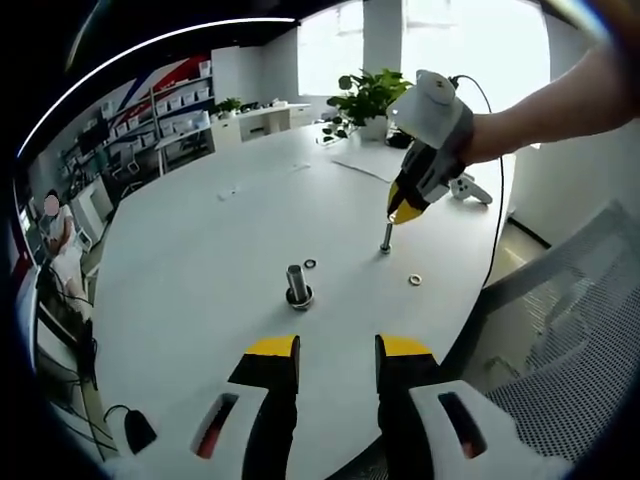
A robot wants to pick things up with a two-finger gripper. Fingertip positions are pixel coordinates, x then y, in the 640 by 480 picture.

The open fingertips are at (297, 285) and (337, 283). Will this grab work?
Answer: No

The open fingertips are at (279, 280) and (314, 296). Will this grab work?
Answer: Yes

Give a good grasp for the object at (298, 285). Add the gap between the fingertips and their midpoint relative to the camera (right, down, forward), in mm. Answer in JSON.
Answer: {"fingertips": [[278, 288], [317, 284]], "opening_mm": 50, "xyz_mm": [-44, 54, 258]}

